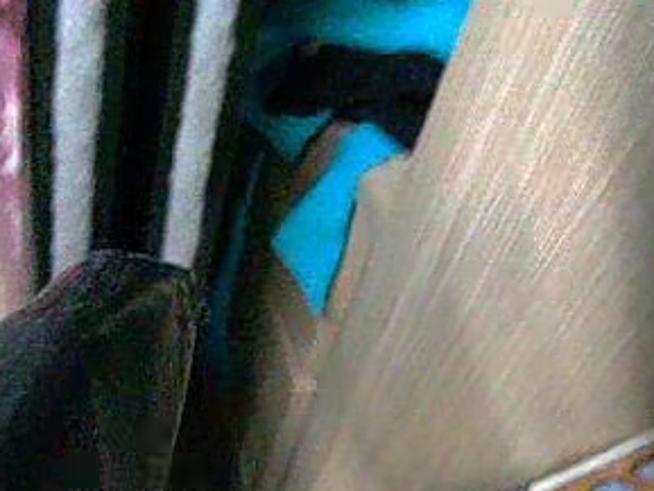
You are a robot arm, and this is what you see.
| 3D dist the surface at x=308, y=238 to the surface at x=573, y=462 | 23.4 cm. |
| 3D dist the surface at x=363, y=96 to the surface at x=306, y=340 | 15.3 cm. |
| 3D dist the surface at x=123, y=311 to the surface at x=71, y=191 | 20.3 cm. |
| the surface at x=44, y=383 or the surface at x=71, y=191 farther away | The surface at x=71, y=191. |
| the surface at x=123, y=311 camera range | 8.3 cm. |
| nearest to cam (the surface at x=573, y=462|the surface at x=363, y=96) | The surface at x=363, y=96. |
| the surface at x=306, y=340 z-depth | 50.5 cm. |
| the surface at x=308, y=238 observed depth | 45.2 cm. |
